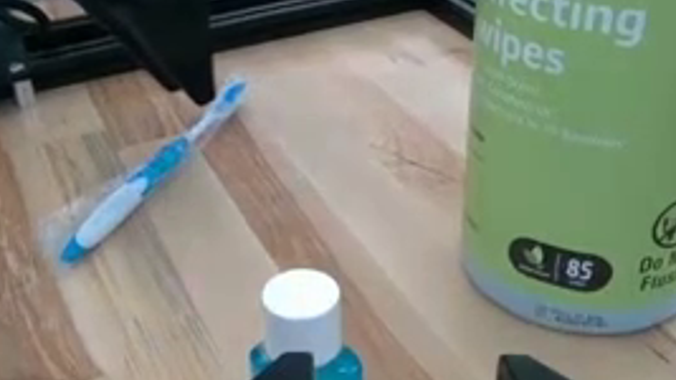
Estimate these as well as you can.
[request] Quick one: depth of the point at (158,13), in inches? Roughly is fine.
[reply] 16 inches
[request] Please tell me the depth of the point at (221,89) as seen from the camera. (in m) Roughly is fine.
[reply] 0.56 meters
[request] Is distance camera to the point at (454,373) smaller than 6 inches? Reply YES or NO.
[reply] NO
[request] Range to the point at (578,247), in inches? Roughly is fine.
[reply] 13 inches
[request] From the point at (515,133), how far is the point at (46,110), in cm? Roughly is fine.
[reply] 34 centimeters
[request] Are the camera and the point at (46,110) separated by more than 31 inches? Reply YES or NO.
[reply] NO
